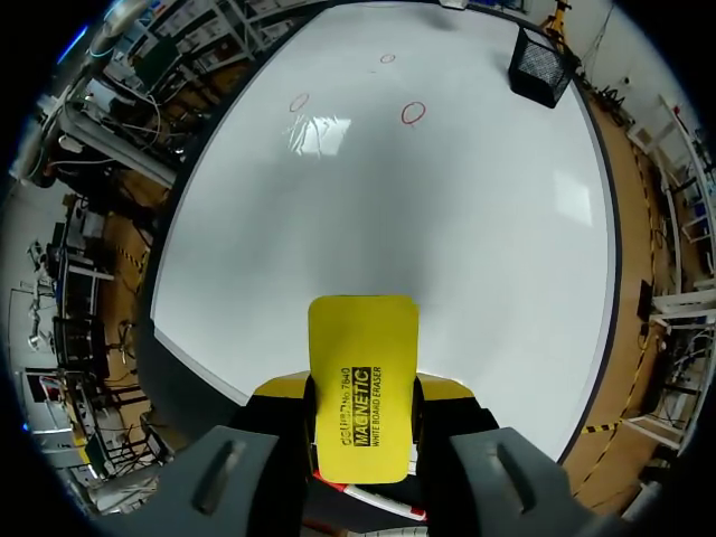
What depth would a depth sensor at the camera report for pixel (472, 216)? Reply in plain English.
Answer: The depth of pixel (472, 216) is 7.5 in.
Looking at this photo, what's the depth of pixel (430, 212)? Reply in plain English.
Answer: The range from the camera to pixel (430, 212) is 7.8 in.
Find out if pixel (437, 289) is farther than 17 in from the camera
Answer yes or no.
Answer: No.
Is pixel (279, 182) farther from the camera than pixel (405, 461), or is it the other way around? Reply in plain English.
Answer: Comparing how far pixel (279, 182) and pixel (405, 461) are from the camera, the farther is pixel (279, 182).
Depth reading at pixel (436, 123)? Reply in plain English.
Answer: The z-distance from the camera to pixel (436, 123) is 8.3 in.
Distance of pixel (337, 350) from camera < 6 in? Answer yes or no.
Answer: Yes.
